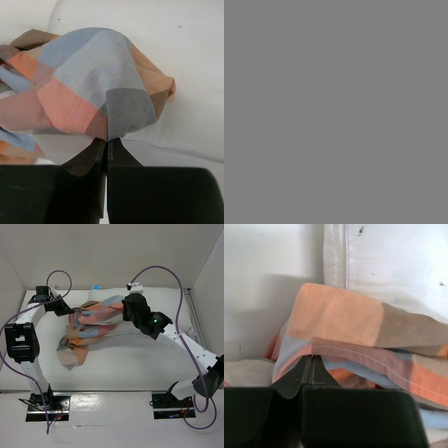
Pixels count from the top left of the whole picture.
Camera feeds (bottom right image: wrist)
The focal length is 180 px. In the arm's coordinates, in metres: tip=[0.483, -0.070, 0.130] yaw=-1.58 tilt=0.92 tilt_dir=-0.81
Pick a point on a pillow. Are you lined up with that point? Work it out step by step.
Pillow: at (393, 257)
Spot straight below the gripper: (287, 347)
Gap right in the picture ≈ 0.096 m
Gap up in the picture ≈ 0.084 m
Picture right, in the arm's axes = (cos(yaw), sin(yaw)) = (cos(-1.58), sin(-1.58)) = (-0.009, -1.000)
Picture up, in the arm's axes = (-sin(yaw), cos(yaw)) = (1.000, -0.009)
Move = gap right × picture right + gap up × picture up = 0.096 × (-0.009, -1.000) + 0.084 × (1.000, -0.009) = (0.083, -0.097) m
Target = tip + move = (0.483, -0.070) + (0.083, -0.097) = (0.566, -0.167) m
Length of the move = √(0.083² + (-0.097)²) = 0.128 m
Lined up (within 0.02 m)? 0.128 ≥ 0.02, so no
